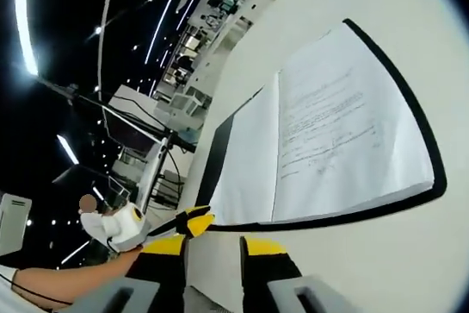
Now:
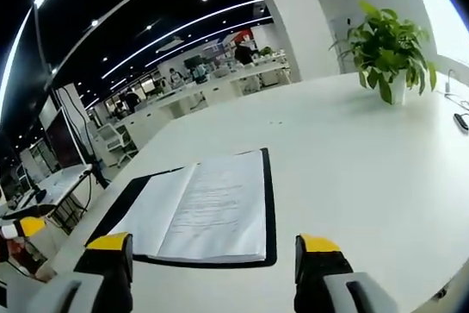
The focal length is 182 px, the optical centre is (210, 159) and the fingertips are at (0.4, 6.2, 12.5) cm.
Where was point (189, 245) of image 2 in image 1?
[316, 190]
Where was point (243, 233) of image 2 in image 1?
[393, 145]
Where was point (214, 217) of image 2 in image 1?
[336, 133]
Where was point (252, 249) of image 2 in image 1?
[418, 174]
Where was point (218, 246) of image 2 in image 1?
[360, 180]
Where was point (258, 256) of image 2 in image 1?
[426, 184]
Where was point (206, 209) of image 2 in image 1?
[320, 125]
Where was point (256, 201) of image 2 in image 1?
[385, 84]
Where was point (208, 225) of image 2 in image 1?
[332, 148]
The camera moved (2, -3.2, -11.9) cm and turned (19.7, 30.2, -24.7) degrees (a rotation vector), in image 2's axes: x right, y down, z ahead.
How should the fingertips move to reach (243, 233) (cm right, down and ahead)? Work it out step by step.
Match in image 1: (393, 145)
Lens distortion: too large to triangulate
Estimated depth ≈ 25.6 cm
Right of the camera ≈ 5.0 cm
Down from the camera ≈ 11.2 cm
Offset = (right, down, depth) − fingertips = (5.0, 11.2, 25.6) − (0.4, 6.2, 12.5) = (4.6, 5.0, 13.1) cm
Would closing now pinch that exact spot? no
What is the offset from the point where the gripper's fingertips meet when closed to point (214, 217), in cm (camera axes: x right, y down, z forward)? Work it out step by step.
Match in image 1: (336, 133)
Lens distortion: too large to triangulate
Estimated depth ≈ 31.5 cm
Right of the camera ≈ 0.8 cm
Down from the camera ≈ 10.5 cm
Offset = (right, down, depth) − fingertips = (0.8, 10.5, 31.5) − (0.4, 6.2, 12.5) = (0.4, 4.3, 19.0) cm
Would closing now pinch that exact spot? no
